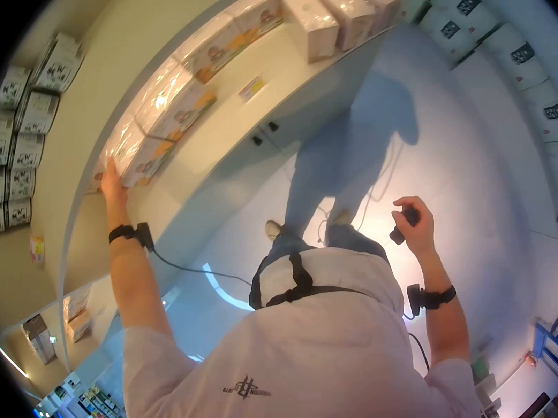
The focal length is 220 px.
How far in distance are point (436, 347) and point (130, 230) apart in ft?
2.293

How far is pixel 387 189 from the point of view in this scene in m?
1.274

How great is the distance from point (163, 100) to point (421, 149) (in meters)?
1.482

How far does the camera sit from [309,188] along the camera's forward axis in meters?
1.316

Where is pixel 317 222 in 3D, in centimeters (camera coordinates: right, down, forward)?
(24.6, 8.7, 136.5)

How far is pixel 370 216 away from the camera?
4.291 ft

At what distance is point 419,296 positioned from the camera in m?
0.362

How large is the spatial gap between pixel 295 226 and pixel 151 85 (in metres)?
1.167

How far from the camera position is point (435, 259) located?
33.5 centimetres

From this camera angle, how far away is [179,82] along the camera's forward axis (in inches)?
14.64

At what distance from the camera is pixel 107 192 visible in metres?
0.396

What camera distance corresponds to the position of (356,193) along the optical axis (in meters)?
1.304

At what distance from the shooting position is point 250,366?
0.230 metres

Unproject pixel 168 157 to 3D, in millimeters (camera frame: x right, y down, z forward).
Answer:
(-322, -150, 553)

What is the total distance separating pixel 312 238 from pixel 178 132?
1074 millimetres

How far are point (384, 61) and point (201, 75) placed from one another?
1199mm

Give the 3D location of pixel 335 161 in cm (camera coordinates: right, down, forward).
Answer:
(34.6, -29.6, 126.9)

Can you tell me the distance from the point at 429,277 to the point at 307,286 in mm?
248
